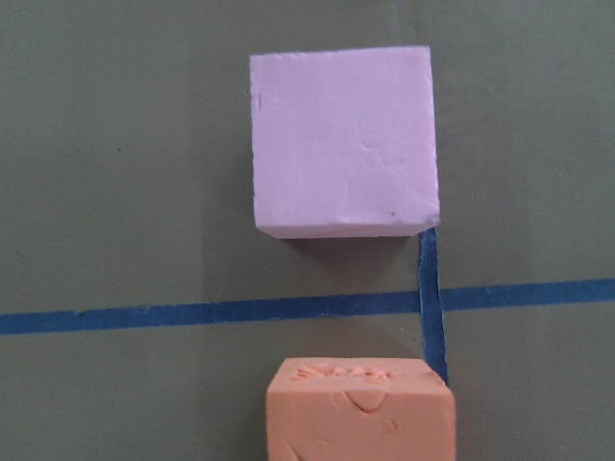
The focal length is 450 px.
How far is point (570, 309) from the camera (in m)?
0.208
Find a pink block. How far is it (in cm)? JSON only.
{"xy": [344, 133], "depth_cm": 15.6}
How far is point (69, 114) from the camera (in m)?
0.230
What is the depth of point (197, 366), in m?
0.214
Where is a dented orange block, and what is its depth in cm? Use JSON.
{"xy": [333, 408], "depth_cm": 15.2}
